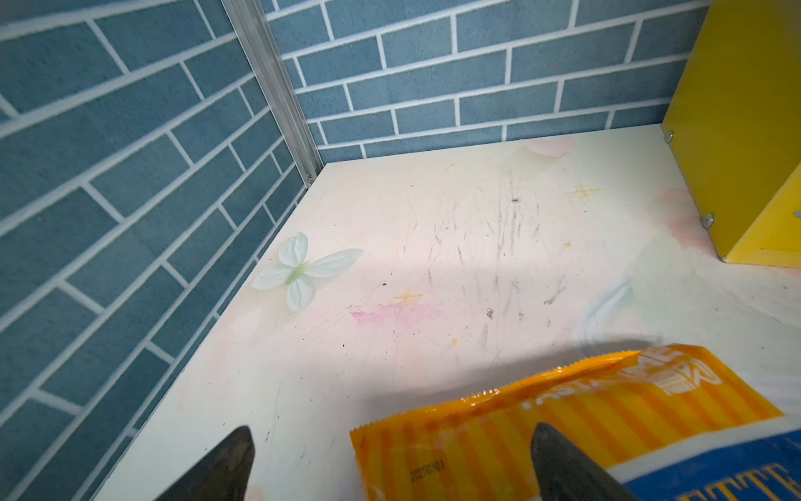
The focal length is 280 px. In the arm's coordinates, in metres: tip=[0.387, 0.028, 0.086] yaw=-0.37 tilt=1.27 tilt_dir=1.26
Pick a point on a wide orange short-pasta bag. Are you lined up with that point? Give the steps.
Wide orange short-pasta bag: pixel (663, 418)
Where the gripper would land, going straight down: (405, 470)
Offset right in the picture ≈ 0.107 m
Offset up in the picture ≈ 0.010 m
Picture right, in the arm's axes = (cos(yaw), sin(yaw)) = (cos(-0.37), sin(-0.37)) = (0.932, -0.362)
Picture up, in the arm's axes = (-sin(yaw), cos(yaw)) = (0.362, 0.932)
Move = offset right * picture right + offset up * picture up = 0.107 * (0.932, -0.362) + 0.010 * (0.362, 0.932) = (0.103, -0.029) m
Target = tip + move = (0.387, 0.028) + (0.103, -0.029) = (0.490, -0.001) m
Length of the move = sqrt(0.103^2 + (-0.029)^2) = 0.107 m
Lined up (within 0.02 m)? 0.107 >= 0.02, so no
